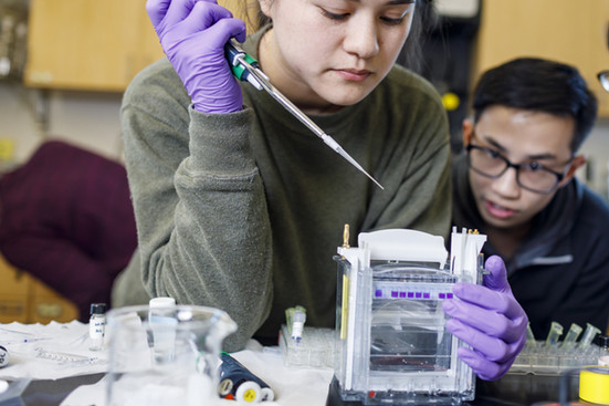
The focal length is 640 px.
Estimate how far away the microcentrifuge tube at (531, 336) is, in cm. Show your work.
Edges: (528, 322), (527, 346)
Actual size ≈ 3.8 cm
Apparent size = √((528 - 527)² + (346 - 322)²) = 24 px
Depth = focal length · actual size / apparent size = 640 · 3.8 / 24 = 101.3 cm
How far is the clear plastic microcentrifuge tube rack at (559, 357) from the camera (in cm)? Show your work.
Edges: (516, 357), (598, 358)
Actual size ≈ 11.9 cm
Apparent size = √((598 - 516)² + (358 - 357)²) = 82 px
Depth = focal length · actual size / apparent size = 640 · 11.9 / 82 = 92.9 cm
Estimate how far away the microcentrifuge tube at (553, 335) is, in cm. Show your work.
Edges: (556, 322), (548, 345)
Actual size ≈ 4.0 cm
Apparent size = √((556 - 548)² + (345 - 322)²) = 24 px
Depth = focal length · actual size / apparent size = 640 · 4.0 / 24 = 106.7 cm
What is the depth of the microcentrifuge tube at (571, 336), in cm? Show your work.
Edges: (576, 324), (565, 346)
Actual size ≈ 4.0 cm
Apparent size = √((576 - 565)² + (346 - 324)²) = 25 px
Depth = focal length · actual size / apparent size = 640 · 4.0 / 25 = 102.4 cm
